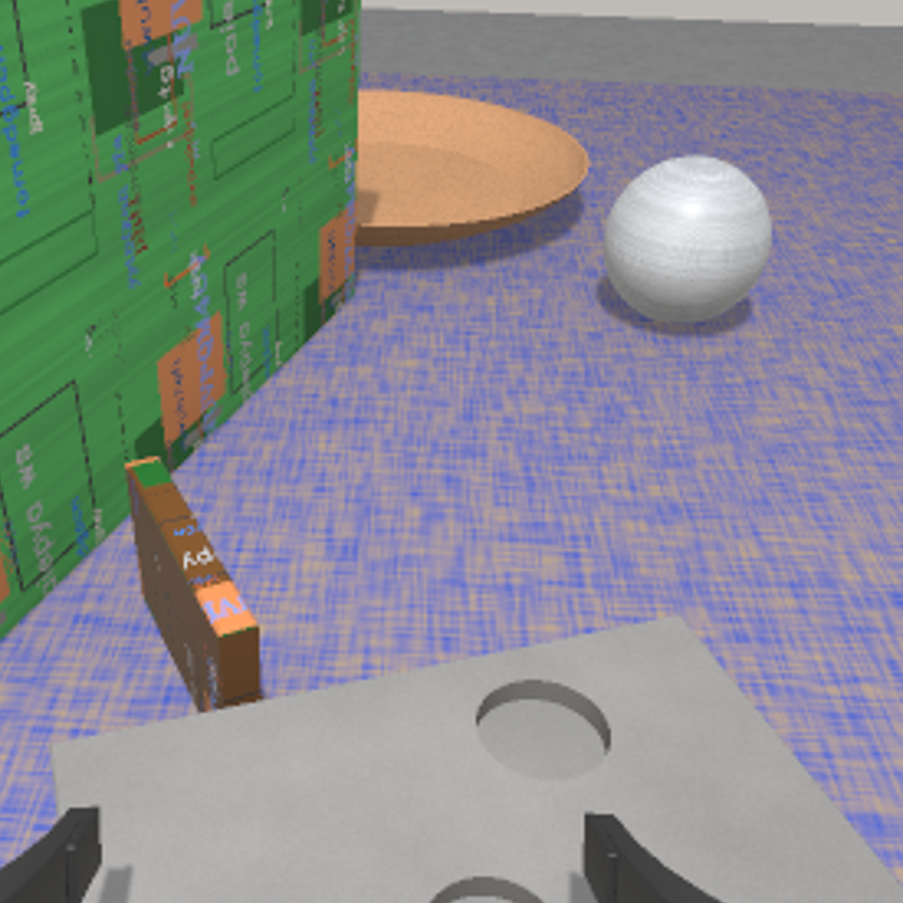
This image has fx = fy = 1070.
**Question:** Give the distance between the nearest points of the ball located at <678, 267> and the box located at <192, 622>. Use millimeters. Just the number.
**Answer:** 200

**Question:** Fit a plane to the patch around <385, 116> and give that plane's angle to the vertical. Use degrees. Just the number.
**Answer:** 57

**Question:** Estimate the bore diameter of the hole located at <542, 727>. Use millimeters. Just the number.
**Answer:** 25

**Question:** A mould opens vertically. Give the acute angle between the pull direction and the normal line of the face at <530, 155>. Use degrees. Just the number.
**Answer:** 31

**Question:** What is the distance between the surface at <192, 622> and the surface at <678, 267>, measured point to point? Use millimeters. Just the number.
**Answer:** 227

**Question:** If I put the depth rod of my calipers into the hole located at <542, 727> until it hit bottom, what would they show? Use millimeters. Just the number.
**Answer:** 5

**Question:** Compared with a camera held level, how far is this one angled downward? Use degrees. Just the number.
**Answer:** 32

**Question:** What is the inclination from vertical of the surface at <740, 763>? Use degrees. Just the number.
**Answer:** 90

